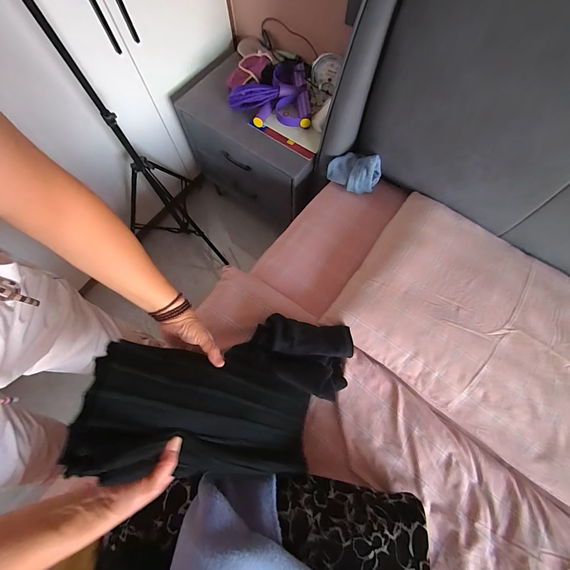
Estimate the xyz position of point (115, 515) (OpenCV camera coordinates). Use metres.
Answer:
(-0.199, 0.271, 0.334)

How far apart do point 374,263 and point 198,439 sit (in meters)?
0.505

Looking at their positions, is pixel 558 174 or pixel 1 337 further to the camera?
pixel 558 174

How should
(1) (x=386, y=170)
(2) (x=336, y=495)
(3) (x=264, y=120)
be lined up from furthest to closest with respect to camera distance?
(3) (x=264, y=120)
(1) (x=386, y=170)
(2) (x=336, y=495)

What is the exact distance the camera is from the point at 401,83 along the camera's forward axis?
64.1cm

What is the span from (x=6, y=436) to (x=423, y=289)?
2.926ft

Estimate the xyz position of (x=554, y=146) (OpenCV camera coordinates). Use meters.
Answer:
(0.500, -0.256, 0.528)

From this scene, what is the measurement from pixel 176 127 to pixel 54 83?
39.8 centimetres

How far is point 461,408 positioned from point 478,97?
0.619m

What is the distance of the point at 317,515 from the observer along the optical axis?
0.462 m

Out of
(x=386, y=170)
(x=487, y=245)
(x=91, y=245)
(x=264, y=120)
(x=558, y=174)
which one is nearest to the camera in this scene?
(x=91, y=245)

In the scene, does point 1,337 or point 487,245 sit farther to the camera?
point 487,245

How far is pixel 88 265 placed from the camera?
14.91 inches

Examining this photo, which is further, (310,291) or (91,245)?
(310,291)

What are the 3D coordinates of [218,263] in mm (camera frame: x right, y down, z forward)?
(-345, -112, 1480)

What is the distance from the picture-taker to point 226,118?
0.941 m

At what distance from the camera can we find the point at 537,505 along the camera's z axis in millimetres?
531

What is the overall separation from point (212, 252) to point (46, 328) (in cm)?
97.4

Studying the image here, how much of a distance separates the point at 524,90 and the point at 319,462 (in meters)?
0.794

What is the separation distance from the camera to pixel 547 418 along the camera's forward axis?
0.548 metres

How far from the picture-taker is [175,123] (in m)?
1.086

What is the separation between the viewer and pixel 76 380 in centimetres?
108.1

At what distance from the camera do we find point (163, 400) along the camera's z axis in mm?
370
